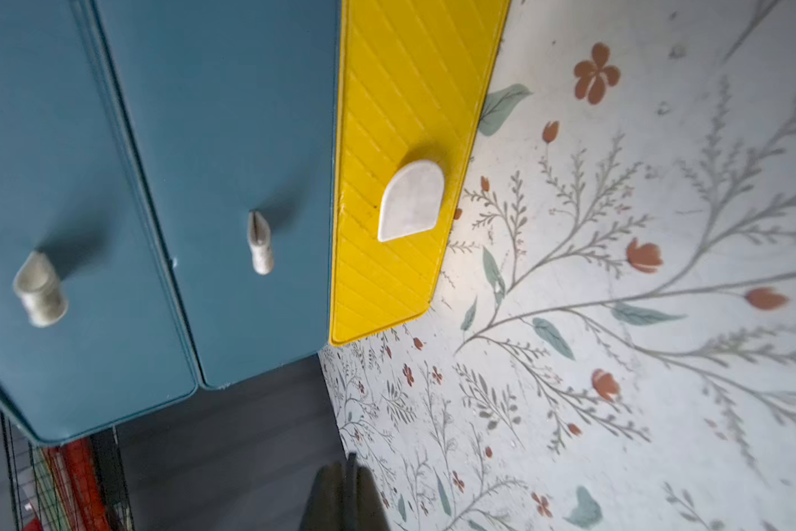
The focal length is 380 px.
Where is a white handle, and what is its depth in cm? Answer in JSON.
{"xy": [261, 247], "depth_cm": 14.3}
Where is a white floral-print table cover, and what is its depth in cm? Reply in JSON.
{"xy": [626, 434], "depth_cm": 14.7}
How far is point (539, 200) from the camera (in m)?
0.160
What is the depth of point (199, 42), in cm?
11.4
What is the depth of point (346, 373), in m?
0.468
